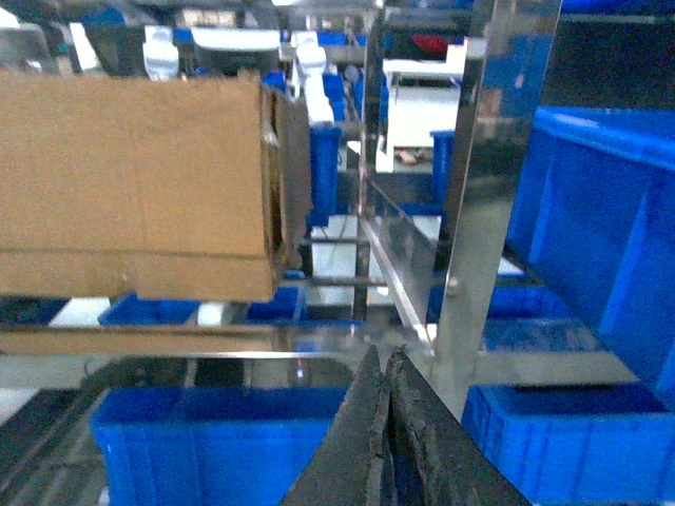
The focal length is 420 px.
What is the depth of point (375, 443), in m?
0.069
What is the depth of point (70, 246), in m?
0.352
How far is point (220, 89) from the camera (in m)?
0.327
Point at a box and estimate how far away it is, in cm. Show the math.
Location: (138, 179)
Endpoints: (154, 298), (156, 82)
Span in the image = √((156 − 154)² + (298 − 82)²) = 216 px
Actual span ≈ 18.5 cm
Distance from the camera = focal length × actual span / span in the image = 420 × 18.5 / 216 = 36.0 cm
